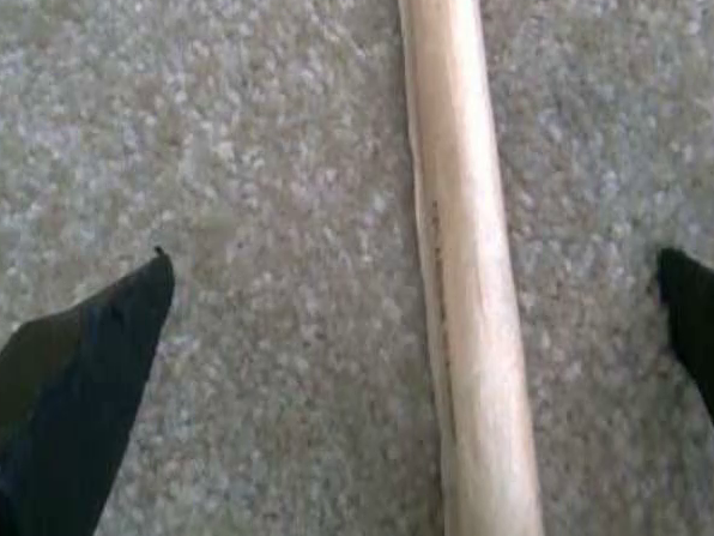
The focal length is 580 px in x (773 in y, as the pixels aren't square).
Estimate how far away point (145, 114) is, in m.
0.14
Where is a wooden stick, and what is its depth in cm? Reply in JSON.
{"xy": [495, 530], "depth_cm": 10.6}
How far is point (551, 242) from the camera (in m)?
0.13
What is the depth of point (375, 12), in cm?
14.2
